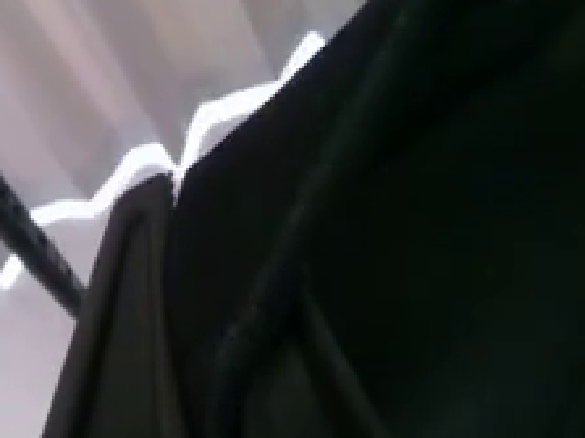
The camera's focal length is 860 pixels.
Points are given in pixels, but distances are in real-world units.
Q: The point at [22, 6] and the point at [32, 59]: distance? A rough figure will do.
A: They're about 10 cm apart.
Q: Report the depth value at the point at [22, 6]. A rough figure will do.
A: 122 cm, roughly.
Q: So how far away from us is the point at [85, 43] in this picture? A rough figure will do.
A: That's 132 cm.
